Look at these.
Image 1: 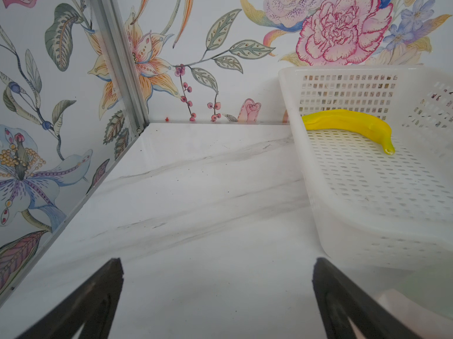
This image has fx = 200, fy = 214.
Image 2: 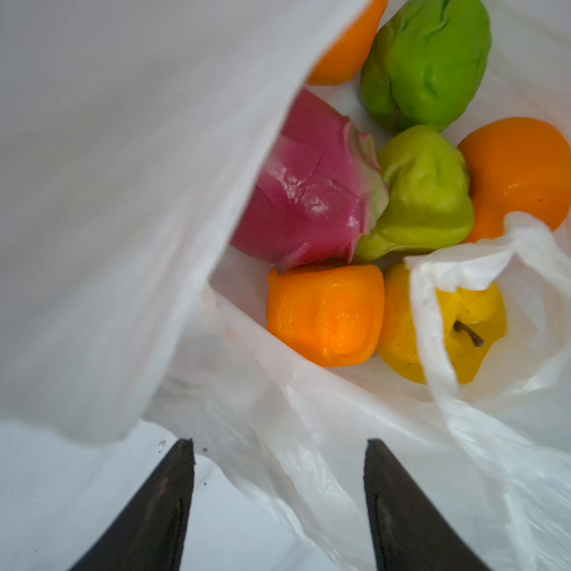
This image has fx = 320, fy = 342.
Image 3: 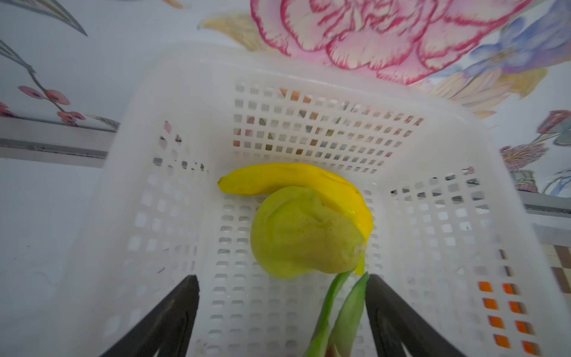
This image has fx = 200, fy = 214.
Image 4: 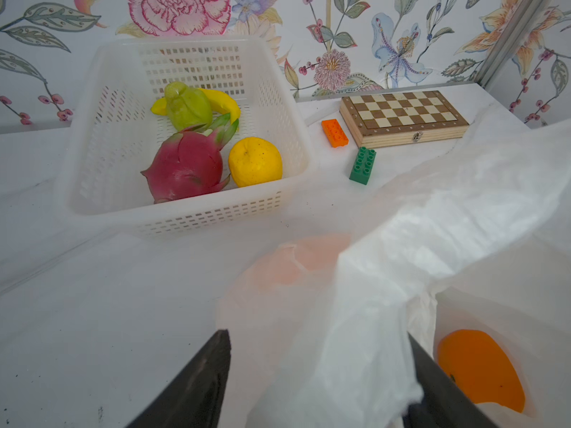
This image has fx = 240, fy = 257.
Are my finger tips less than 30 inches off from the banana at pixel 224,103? yes
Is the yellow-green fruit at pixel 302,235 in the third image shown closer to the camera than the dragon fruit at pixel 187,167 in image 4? yes
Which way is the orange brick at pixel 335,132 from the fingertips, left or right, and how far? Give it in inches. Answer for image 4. right by 2.0
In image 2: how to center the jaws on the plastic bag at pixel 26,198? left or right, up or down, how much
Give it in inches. left by 5.9 and up by 1.6
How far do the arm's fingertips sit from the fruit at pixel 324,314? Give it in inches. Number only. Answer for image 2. 3.1
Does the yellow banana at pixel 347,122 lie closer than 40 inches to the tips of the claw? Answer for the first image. yes
